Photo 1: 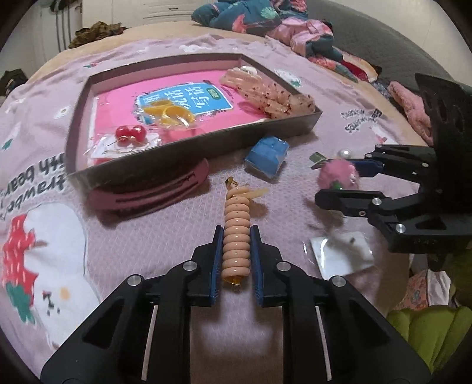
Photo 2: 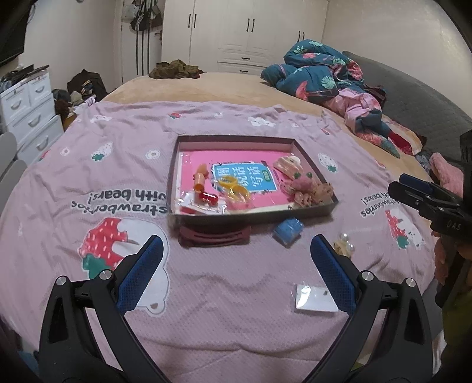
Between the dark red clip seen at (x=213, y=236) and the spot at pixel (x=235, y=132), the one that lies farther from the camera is the spot at pixel (x=235, y=132).
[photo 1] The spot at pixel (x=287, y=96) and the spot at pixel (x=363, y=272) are 23.9cm apart.
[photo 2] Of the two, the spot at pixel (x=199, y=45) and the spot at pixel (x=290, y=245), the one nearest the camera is the spot at pixel (x=290, y=245).
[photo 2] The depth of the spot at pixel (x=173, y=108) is 58.2cm.
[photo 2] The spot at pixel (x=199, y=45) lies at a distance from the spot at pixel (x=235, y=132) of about 229.7cm.
